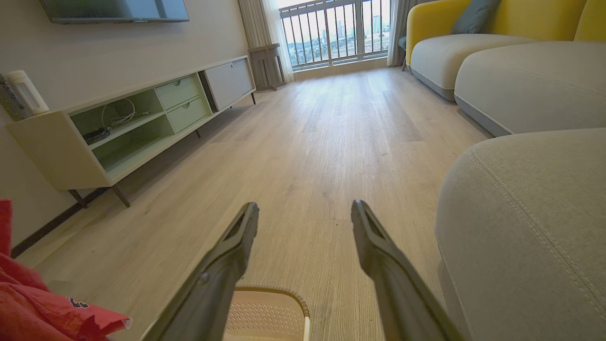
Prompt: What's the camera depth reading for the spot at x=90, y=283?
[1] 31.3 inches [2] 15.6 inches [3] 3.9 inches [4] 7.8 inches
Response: [1] 31.3 inches

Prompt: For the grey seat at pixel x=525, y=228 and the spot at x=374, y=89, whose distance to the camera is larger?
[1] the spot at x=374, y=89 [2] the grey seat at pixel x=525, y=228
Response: [1] the spot at x=374, y=89

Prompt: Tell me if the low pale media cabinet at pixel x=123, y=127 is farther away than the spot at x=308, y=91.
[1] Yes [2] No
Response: [2] No

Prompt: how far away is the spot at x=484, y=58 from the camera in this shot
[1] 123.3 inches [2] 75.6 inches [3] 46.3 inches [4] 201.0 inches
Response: [3] 46.3 inches

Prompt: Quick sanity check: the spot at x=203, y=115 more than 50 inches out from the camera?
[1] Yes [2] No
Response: [1] Yes

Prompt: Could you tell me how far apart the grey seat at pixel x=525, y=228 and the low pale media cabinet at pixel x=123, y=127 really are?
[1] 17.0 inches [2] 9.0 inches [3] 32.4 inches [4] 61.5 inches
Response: [4] 61.5 inches

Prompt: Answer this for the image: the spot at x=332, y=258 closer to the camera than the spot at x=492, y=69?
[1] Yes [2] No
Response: [1] Yes

